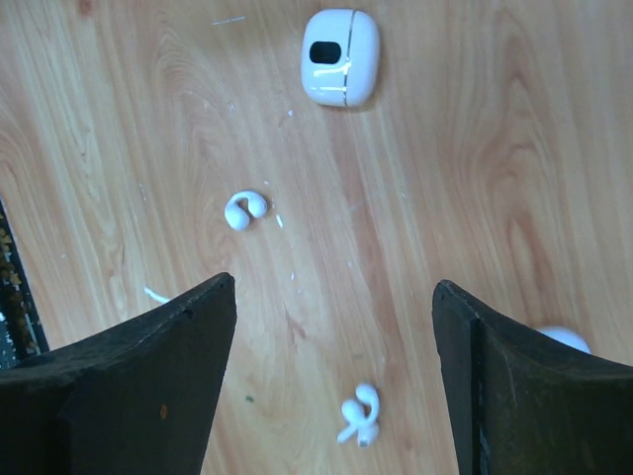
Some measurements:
What is the depth value of the earbud at column 360, row 417? (Unit: cm)
Answer:
~28 cm.
Seen from the camera, which is farther off, the spot at pixel column 251, row 434 or the spot at pixel column 463, row 285?
Answer:
The spot at pixel column 251, row 434.
How far into the scene is the spot at pixel column 15, row 328, counting from the camera? (Unit: cm)
Answer:
~36 cm.
What's the z-distance of the spot at pixel column 269, row 162 from the camera? (Unit: cm)
Answer:
~28 cm.
